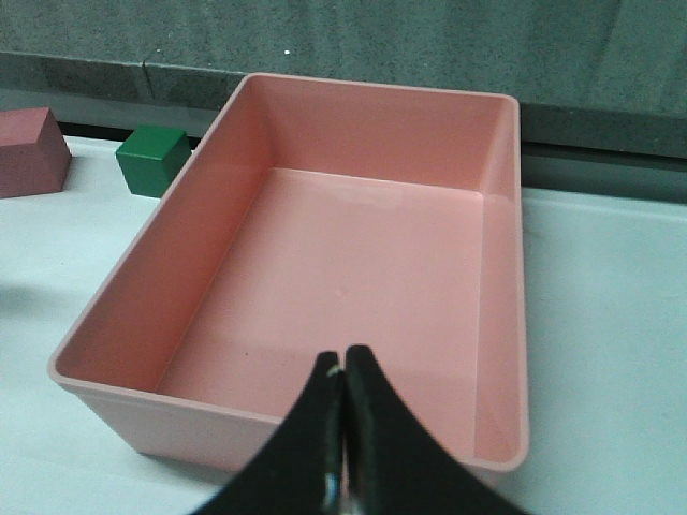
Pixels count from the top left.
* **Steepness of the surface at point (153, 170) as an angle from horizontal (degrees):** 87 deg
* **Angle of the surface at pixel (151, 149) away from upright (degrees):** 85 deg
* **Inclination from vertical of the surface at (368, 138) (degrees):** 2 deg
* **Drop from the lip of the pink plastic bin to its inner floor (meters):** 0.10 metres
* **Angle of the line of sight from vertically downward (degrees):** 43 deg
